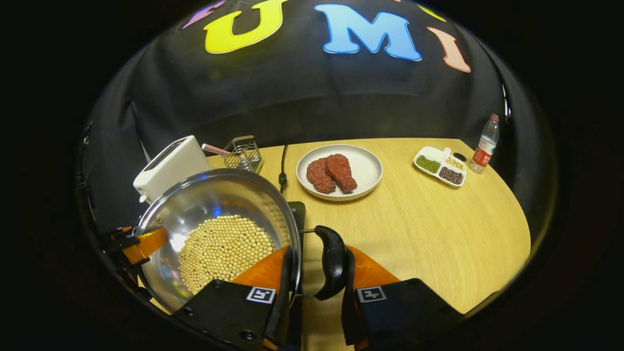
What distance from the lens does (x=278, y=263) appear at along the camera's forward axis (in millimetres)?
99

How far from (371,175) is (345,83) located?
0.345 meters

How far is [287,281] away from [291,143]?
0.551 metres

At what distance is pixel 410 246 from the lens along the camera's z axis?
215 millimetres

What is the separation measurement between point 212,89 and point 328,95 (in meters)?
0.418

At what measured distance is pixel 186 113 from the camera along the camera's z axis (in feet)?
1.493

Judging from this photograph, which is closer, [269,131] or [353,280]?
[353,280]

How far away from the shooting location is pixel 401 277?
17.3cm

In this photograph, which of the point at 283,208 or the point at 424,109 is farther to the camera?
the point at 424,109

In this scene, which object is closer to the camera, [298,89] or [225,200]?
[225,200]

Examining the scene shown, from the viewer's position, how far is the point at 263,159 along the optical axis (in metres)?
0.488

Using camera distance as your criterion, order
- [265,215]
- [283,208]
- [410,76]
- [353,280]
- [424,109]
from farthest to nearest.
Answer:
[424,109], [410,76], [265,215], [283,208], [353,280]

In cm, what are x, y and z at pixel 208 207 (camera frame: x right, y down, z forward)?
(-17.4, 6.0, 22.5)

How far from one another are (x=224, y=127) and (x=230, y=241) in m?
0.512

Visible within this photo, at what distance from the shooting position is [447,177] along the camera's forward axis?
30.5 centimetres

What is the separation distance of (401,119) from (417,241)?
1.578 feet

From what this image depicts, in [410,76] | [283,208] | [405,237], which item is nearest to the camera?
[283,208]

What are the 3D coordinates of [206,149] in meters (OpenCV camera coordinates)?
(-0.243, -0.070, 0.307)

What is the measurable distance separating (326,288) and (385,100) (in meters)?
0.584

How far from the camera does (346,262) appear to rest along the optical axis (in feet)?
0.329

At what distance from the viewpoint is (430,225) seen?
0.774ft

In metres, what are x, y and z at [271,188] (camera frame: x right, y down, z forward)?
(-0.047, 0.017, 0.180)

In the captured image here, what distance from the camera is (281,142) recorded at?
1.901 ft
